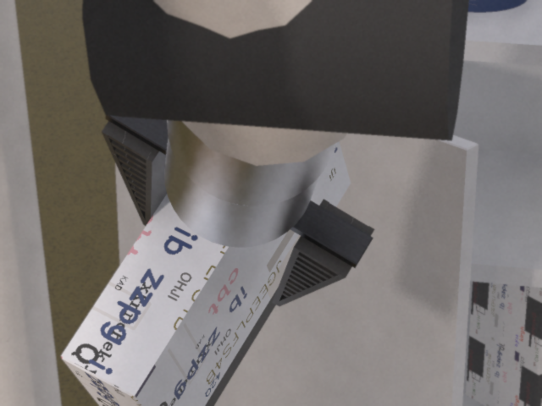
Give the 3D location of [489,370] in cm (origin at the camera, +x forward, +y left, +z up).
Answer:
(160.7, -21.1, -16.3)

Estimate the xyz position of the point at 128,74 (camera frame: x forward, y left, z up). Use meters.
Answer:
(0.445, 0.038, 0.035)

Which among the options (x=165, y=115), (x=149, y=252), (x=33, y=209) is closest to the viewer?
(x=33, y=209)

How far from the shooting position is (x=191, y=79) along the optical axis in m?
0.443

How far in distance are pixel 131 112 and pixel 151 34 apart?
0.035 meters

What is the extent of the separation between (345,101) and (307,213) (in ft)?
0.678

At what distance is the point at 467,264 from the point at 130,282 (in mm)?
540

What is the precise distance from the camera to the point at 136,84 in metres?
0.447

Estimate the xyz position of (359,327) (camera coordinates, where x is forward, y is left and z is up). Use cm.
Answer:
(131.4, -7.0, -9.9)

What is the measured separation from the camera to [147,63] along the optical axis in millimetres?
442

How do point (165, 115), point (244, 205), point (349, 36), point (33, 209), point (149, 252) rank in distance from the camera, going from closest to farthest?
point (33, 209) < point (349, 36) < point (165, 115) < point (244, 205) < point (149, 252)

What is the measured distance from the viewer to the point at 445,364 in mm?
1261

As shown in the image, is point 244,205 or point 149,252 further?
point 149,252

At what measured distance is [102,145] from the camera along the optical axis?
3.721 m

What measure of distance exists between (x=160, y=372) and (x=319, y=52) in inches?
12.27

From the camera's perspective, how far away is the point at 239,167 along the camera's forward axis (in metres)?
0.542

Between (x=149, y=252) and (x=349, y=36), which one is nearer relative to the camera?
(x=349, y=36)

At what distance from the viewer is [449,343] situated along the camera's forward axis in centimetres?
125.0

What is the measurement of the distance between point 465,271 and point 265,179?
0.690 meters

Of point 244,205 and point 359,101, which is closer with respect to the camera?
point 359,101

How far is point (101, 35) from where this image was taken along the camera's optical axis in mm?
439

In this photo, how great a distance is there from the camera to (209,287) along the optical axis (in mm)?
723

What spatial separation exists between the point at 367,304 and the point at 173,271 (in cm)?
59.0
